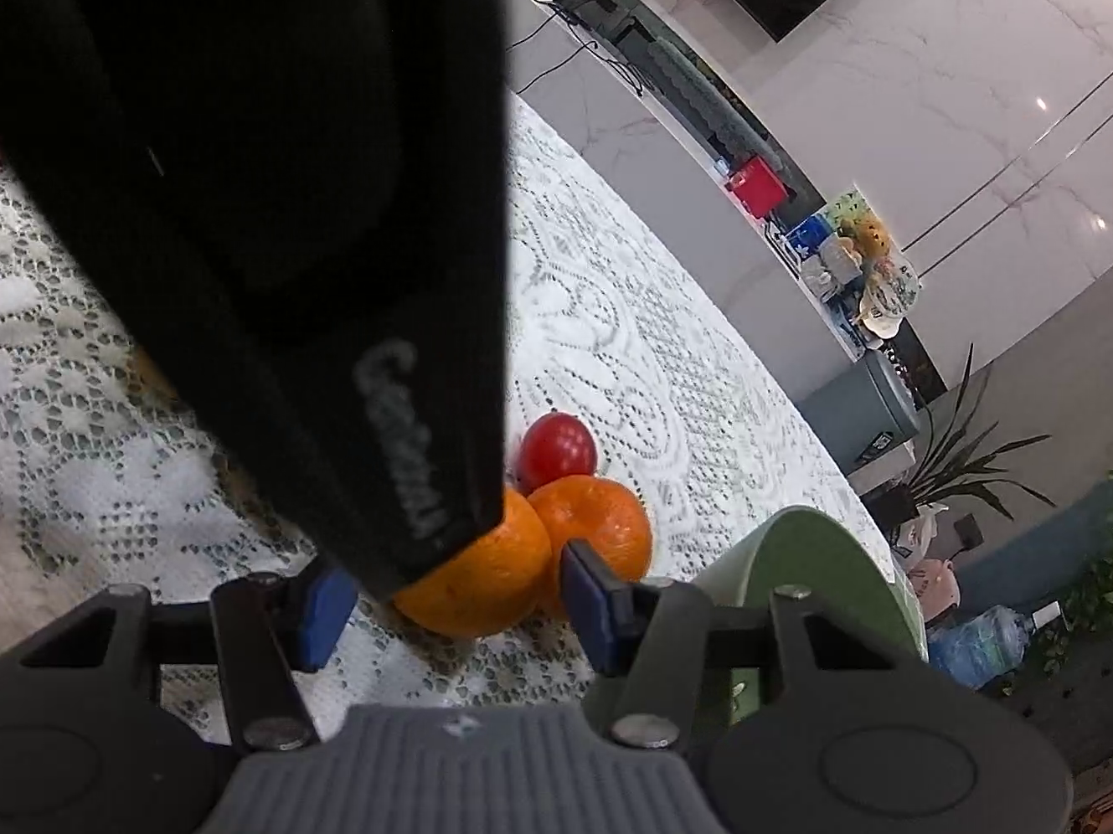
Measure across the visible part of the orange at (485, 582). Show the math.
True span ≈ 4.0 cm
Opposite edges: (434, 632), (543, 526)
Span in the image = sqrt((543 - 434)^2 + (632 - 526)^2) = 152 px
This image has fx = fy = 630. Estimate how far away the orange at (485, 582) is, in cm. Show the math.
Depth = focal length * true span / span in the image = 630 * 4.0 / 152 = 16.6 cm
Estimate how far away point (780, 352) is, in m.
1.60
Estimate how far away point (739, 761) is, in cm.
4.8
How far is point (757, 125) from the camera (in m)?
1.58
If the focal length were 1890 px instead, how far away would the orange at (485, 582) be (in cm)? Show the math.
Depth = focal length * true span / span in the image = 1890 * 4.0 / 152 = 49.7 cm
